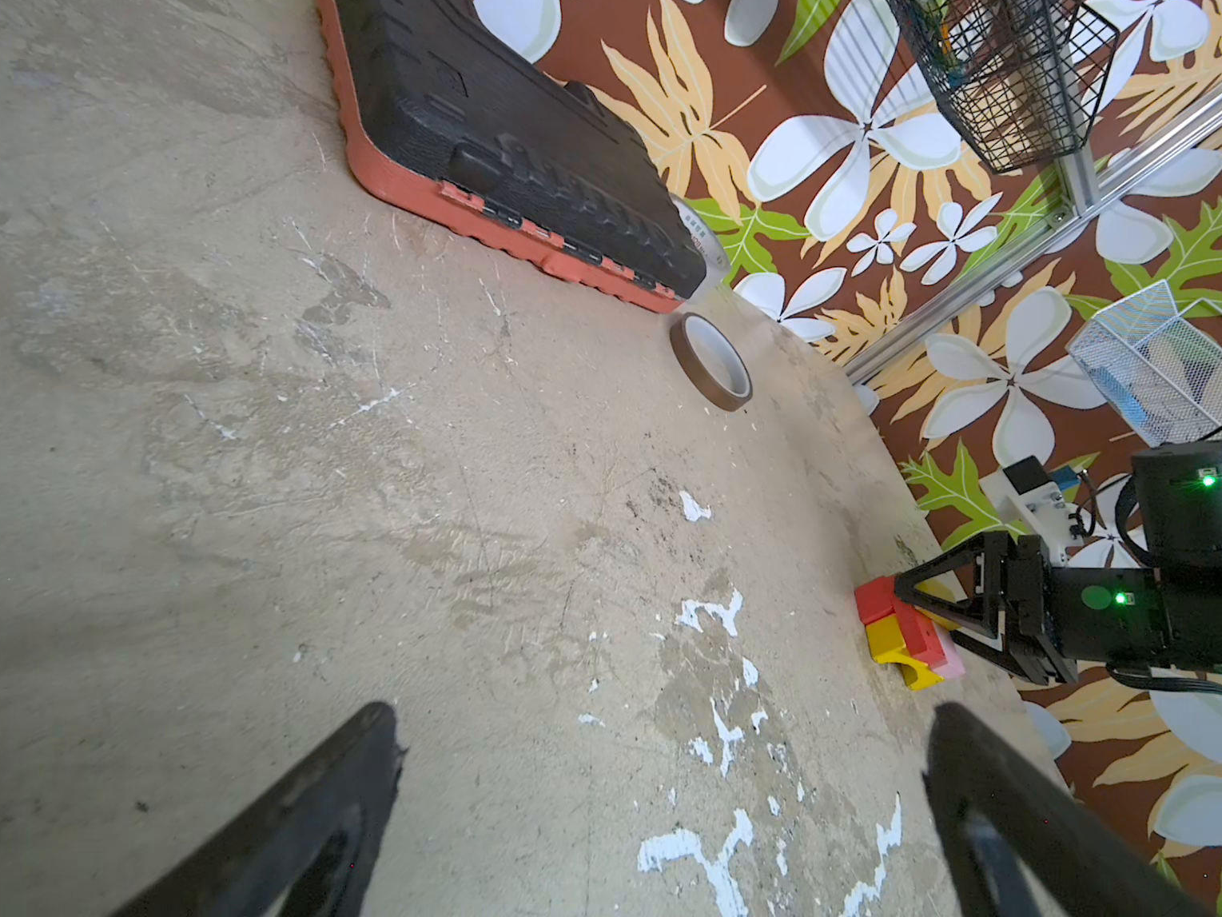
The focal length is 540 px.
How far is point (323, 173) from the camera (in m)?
0.271
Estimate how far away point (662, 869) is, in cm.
20.6
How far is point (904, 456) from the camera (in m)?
0.885
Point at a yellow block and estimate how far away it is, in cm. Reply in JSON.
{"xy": [886, 642], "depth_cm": 42.1}
